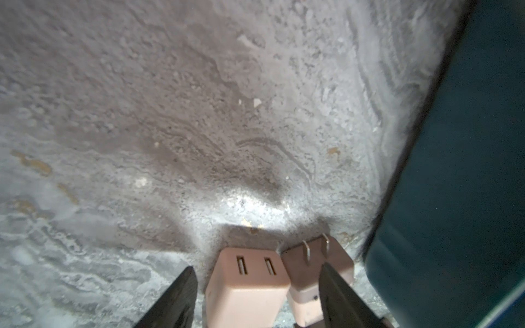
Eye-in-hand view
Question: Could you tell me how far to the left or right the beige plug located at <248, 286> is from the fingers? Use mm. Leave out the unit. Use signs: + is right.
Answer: -5

